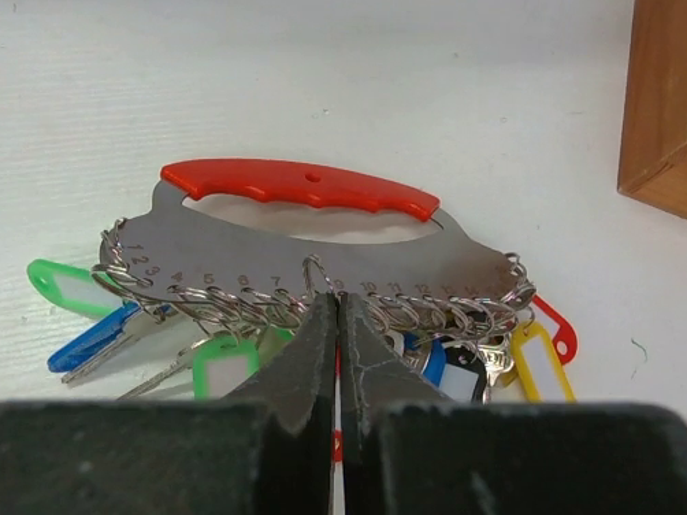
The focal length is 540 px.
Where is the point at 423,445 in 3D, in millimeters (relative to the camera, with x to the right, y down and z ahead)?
(5, 11, 33)

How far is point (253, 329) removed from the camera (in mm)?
184

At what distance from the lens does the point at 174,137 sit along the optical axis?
9.10 inches

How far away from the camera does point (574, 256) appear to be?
24.6cm

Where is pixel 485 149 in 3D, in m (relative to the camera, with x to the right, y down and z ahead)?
(0.069, -0.052, 0.257)

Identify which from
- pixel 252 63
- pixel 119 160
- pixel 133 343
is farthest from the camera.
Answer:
pixel 252 63

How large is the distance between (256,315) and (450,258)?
0.079 meters

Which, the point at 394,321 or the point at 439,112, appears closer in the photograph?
the point at 394,321

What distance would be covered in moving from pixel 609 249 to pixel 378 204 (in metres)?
0.115

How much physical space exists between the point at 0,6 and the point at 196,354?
0.609ft

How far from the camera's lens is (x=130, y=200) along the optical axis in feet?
0.717

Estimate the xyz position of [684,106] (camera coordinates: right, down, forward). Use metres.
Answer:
(0.149, -0.066, 0.229)

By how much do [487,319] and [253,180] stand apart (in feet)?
0.343

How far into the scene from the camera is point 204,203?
8.72 inches

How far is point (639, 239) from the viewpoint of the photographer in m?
0.255

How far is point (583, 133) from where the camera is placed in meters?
0.271

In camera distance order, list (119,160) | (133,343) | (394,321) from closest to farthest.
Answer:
(394,321) → (133,343) → (119,160)

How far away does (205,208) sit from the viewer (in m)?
0.221

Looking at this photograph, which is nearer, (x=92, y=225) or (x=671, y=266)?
(x=92, y=225)

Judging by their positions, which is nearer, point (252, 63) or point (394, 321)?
point (394, 321)

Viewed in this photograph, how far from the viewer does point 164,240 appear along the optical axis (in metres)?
0.183

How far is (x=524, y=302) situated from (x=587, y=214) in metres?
0.089

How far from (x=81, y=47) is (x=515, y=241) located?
21.6 cm
